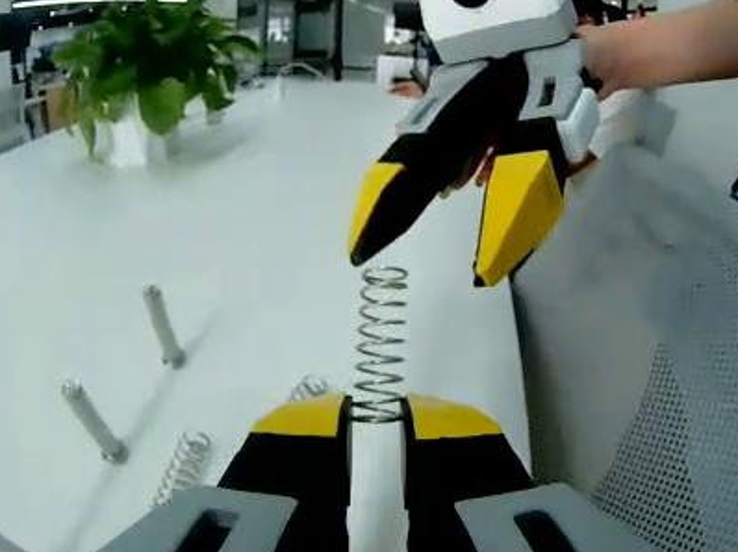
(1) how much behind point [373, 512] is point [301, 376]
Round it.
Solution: 7 centimetres
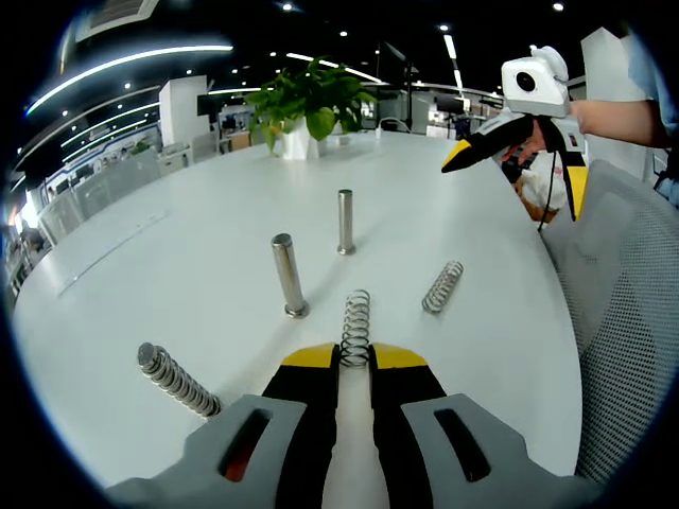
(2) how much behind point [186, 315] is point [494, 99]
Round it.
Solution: 361 centimetres
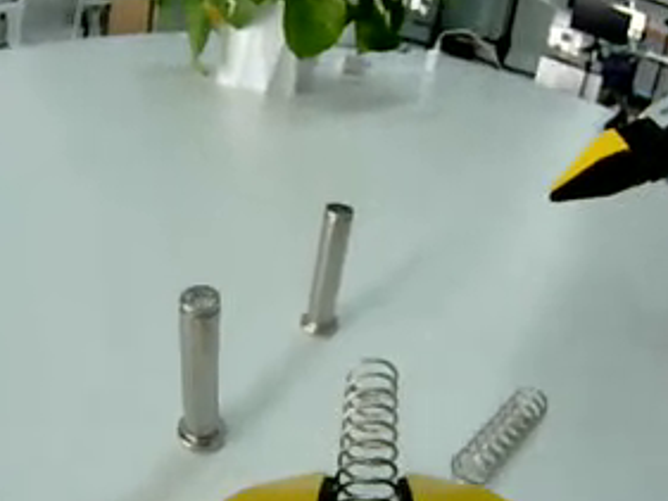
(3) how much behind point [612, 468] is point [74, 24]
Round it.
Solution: 239 centimetres
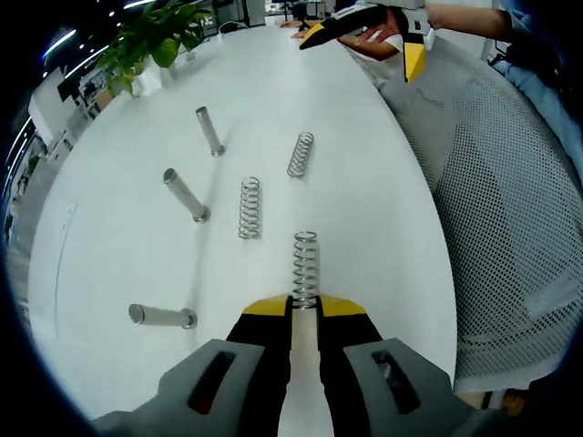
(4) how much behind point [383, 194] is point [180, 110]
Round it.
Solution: 10 centimetres
